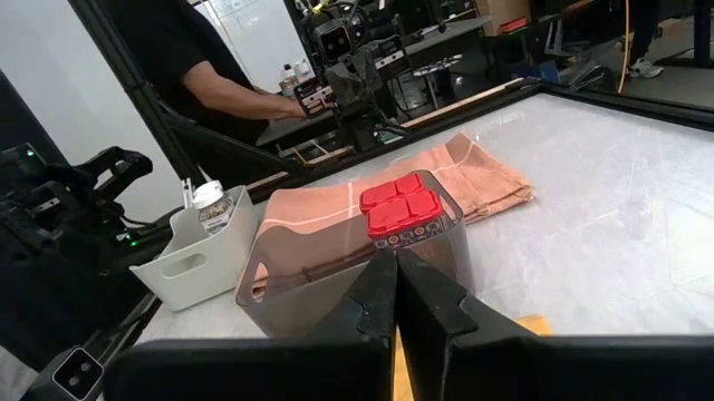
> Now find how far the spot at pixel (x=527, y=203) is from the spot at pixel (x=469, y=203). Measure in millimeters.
63 millimetres
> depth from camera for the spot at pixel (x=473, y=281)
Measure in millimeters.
325 millimetres
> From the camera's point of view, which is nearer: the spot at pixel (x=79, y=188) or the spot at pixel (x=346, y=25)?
The spot at pixel (x=346, y=25)
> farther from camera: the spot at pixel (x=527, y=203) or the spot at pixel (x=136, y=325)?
The spot at pixel (x=136, y=325)
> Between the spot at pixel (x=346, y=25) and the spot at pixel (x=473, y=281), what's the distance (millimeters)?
411 millimetres
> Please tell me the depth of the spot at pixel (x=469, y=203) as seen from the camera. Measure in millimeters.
427 millimetres
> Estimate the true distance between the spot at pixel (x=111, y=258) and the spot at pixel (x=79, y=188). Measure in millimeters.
152 millimetres
